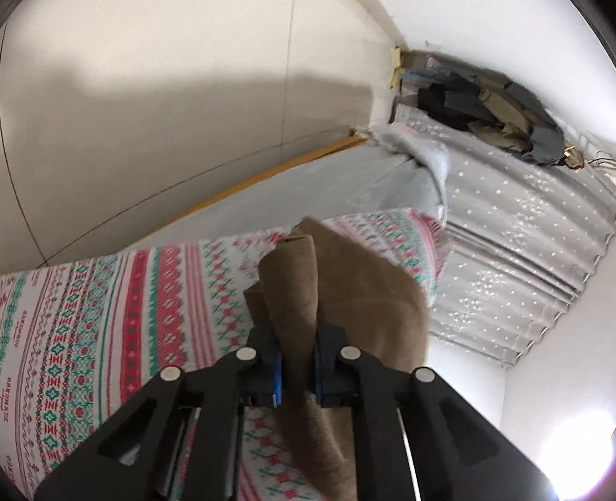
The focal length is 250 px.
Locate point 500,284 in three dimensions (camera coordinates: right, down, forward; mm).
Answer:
(1852, 332, 1795)

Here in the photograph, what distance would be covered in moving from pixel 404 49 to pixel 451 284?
2074mm

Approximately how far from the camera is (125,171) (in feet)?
0.910

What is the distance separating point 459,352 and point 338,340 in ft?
10.379

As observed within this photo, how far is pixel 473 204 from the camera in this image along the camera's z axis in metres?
1.631

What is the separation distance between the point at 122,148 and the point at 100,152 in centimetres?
3.7

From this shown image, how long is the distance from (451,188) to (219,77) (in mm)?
1881

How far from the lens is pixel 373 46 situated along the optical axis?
82.4 cm

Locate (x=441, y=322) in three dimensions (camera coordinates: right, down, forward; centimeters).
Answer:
(149.4, 80.4, 234.9)

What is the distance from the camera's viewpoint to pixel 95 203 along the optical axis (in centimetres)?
25.1

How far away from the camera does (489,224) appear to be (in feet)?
5.345

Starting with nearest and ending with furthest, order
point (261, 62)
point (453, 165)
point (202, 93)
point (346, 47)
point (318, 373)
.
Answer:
point (318, 373) < point (202, 93) < point (261, 62) < point (346, 47) < point (453, 165)

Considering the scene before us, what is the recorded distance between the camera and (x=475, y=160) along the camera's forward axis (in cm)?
144.7

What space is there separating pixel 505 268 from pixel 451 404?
236.2 cm

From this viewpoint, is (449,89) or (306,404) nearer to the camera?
(306,404)

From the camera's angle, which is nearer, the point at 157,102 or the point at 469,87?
the point at 157,102

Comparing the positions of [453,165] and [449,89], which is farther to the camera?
[453,165]

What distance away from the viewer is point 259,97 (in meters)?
0.455

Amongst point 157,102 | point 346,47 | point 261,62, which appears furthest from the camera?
point 346,47

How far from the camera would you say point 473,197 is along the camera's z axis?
160.6 cm

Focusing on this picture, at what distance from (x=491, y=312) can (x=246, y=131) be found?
8.845 ft

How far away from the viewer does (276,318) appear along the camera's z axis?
0.091 metres

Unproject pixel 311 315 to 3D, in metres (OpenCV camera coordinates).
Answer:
(0.001, 0.025, 0.092)
